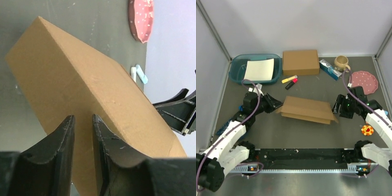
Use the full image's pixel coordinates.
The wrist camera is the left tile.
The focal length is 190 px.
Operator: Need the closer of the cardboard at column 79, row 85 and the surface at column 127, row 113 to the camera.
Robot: The cardboard at column 79, row 85.
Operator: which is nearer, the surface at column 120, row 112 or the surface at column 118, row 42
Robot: The surface at column 120, row 112, I think.
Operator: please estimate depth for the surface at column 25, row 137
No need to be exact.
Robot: Estimated at 293 mm.
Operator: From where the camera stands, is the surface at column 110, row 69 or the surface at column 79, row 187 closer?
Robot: The surface at column 79, row 187 is in front.
